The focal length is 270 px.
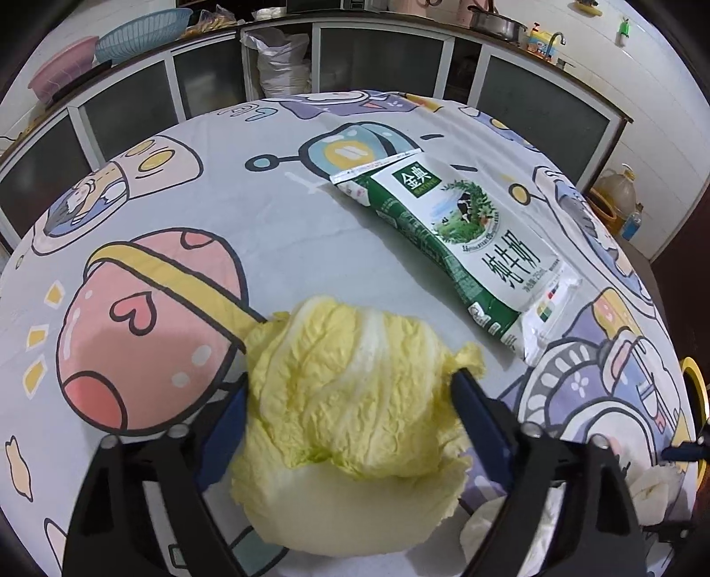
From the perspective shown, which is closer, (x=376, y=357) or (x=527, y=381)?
(x=376, y=357)

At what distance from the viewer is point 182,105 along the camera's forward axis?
2.696ft

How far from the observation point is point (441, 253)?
14.6cm

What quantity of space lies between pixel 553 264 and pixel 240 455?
193 mm

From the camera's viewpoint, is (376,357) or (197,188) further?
(197,188)

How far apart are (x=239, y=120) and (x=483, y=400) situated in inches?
14.42

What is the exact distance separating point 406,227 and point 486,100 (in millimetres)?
1064

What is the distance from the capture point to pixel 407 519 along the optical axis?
0.085 meters

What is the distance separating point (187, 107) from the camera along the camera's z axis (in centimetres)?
86.7

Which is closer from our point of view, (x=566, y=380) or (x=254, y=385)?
(x=254, y=385)

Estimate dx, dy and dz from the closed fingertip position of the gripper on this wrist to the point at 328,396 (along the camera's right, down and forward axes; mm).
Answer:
(-9, -3, -42)

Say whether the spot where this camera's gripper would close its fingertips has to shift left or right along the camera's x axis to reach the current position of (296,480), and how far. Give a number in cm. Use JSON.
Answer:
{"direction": "left", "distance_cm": 2.4}

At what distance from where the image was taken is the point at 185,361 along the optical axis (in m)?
0.114

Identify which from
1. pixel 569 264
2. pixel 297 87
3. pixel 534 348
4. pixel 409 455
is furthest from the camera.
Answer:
pixel 297 87

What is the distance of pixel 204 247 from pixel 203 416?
11.9cm

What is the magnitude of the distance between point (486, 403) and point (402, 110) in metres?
0.372

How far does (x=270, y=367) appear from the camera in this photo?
0.300 feet

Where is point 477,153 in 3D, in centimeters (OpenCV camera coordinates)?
(13.9, -16.9, 25.3)

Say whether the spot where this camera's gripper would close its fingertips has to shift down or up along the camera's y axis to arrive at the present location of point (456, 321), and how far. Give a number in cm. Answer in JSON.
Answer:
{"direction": "up", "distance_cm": 2.4}

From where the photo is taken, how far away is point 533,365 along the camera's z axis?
116 millimetres

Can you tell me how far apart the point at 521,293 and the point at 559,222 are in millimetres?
148

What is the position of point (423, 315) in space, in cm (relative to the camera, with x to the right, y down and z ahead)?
(3.6, 0.7, 14.0)

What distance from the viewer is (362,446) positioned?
0.085 metres

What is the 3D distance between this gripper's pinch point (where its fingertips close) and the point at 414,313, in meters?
0.044

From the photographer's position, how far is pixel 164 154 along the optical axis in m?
0.223

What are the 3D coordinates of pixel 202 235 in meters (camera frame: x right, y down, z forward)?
(-0.103, -0.045, 0.159)

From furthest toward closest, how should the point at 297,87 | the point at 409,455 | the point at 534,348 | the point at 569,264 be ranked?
the point at 297,87 > the point at 569,264 > the point at 534,348 > the point at 409,455
